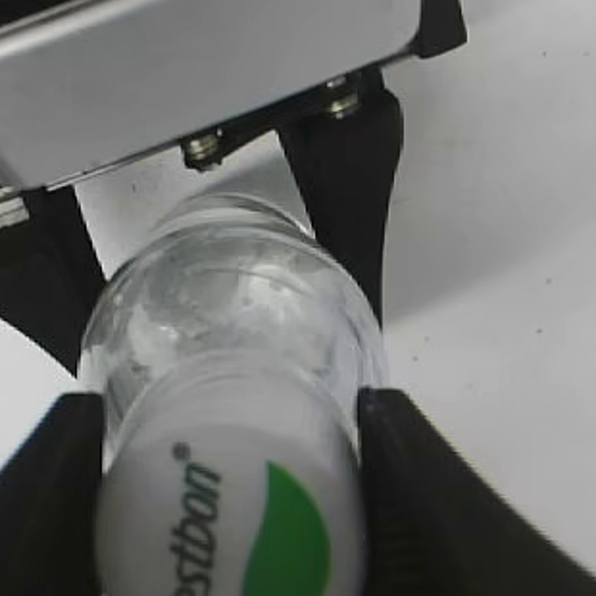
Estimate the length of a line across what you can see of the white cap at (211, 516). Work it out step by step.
Real size ≈ 2.8 cm
Endpoints: (99, 516), (362, 516)
Size in pixels = 362 − 99 = 263 px
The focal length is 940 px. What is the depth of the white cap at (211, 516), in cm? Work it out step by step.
Distance from the camera = focal length × real size / size in pixels = 940 × 2.8 / 263 = 10.0 cm
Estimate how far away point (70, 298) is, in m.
0.204
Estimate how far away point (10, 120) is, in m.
0.122
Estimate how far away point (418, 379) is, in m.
0.282
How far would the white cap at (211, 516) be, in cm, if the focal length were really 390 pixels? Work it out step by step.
Distance from the camera = focal length × real size / size in pixels = 390 × 2.8 / 263 = 4.2 cm
